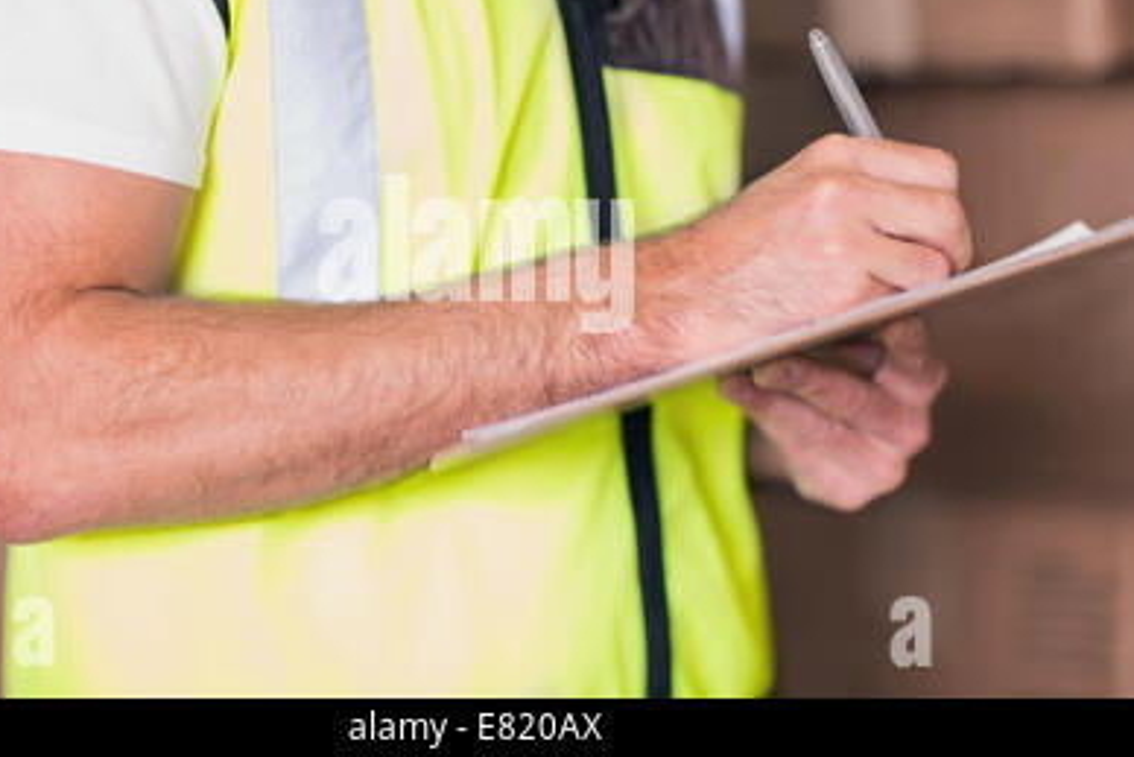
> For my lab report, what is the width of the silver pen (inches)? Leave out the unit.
0.4
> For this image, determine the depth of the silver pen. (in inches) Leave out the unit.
38.6
